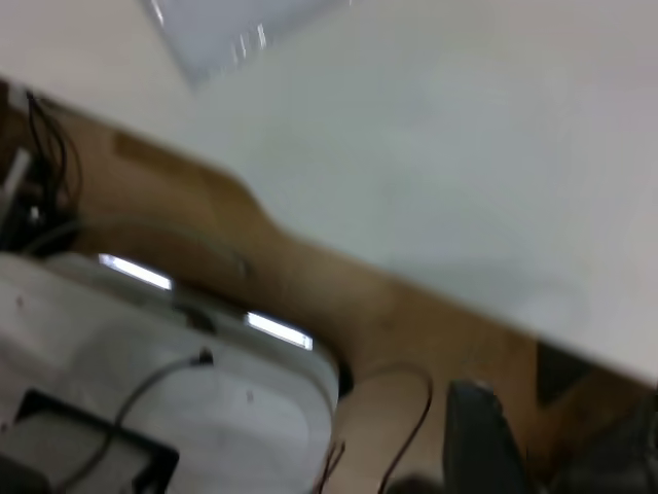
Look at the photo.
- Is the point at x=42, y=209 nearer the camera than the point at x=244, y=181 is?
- no
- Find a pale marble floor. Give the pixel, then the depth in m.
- no pale marble floor visible
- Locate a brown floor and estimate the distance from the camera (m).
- x=339, y=298, 1.090 m
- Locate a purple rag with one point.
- not in view
